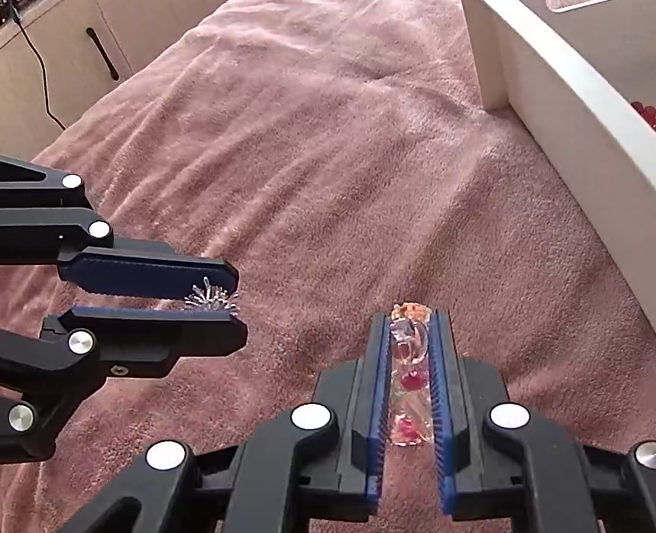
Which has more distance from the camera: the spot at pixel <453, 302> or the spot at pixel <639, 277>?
the spot at pixel <453, 302>
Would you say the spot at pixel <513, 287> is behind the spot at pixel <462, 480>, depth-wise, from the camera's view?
yes
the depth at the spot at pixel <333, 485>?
7.4 centimeters
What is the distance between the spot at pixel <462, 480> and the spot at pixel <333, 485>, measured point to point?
2.1 centimeters
